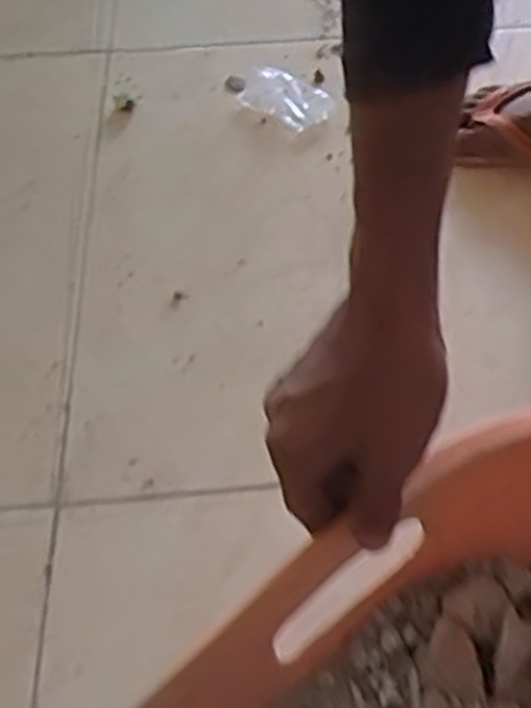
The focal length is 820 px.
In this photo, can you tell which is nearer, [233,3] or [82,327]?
[82,327]

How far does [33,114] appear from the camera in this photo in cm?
78.6

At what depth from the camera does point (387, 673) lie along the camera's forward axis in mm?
410

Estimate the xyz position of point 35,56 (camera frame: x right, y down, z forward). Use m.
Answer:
(-0.230, -0.300, 0.817)

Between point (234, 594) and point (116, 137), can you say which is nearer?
point (234, 594)

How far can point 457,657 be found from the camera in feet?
1.32

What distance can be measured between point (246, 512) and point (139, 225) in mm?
277

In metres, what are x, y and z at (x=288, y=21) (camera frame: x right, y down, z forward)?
(0.025, -0.372, 0.877)

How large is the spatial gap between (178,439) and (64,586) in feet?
0.41

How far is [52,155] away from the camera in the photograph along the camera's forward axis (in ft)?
2.53

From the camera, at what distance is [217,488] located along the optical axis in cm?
62.1

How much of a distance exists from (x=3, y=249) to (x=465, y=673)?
0.51 meters

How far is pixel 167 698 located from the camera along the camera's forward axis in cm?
36.8

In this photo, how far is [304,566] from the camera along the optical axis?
0.38m

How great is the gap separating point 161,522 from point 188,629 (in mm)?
74

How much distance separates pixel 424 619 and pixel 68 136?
1.846 ft

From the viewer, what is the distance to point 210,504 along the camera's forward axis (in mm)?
616

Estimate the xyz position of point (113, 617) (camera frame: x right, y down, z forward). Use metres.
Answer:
(-0.098, 0.171, 0.581)

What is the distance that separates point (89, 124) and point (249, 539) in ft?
1.40

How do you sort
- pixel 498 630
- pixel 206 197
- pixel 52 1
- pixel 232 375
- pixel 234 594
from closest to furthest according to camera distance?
1. pixel 498 630
2. pixel 234 594
3. pixel 232 375
4. pixel 206 197
5. pixel 52 1

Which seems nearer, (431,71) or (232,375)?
(431,71)

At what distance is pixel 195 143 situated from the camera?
777mm

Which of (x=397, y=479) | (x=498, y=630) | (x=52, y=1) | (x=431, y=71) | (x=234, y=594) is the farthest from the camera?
(x=52, y=1)
